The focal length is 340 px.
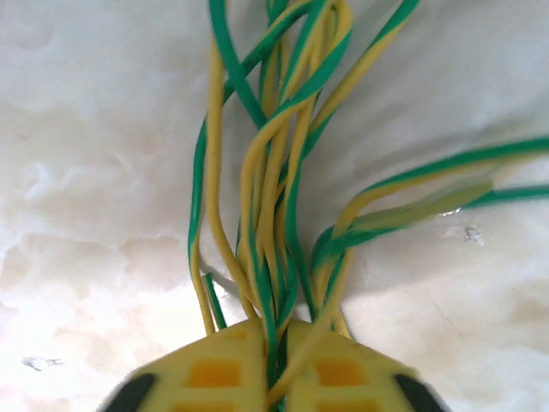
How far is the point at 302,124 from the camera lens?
0.08 meters

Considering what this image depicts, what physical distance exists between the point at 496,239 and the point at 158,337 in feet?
0.36

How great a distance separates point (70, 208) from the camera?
9.8 cm

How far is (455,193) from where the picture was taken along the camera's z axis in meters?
0.09

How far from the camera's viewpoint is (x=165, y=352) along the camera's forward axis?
11.7 centimetres

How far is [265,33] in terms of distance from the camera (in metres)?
0.08

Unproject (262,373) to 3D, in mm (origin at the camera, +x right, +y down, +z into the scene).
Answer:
(-2, 32, 65)

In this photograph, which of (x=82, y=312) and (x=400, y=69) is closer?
(x=400, y=69)

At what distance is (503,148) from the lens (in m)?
0.08

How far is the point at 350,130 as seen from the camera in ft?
0.27

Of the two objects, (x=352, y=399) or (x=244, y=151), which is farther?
(x=244, y=151)

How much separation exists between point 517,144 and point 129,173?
99 mm

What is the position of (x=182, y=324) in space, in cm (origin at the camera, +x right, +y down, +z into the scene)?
(-3.1, 3.8, 11.2)

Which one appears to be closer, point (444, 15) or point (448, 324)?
point (444, 15)

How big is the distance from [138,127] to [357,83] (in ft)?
0.18

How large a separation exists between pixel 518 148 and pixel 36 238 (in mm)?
136

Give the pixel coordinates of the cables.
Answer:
(273, 172)

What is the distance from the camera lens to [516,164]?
83 millimetres
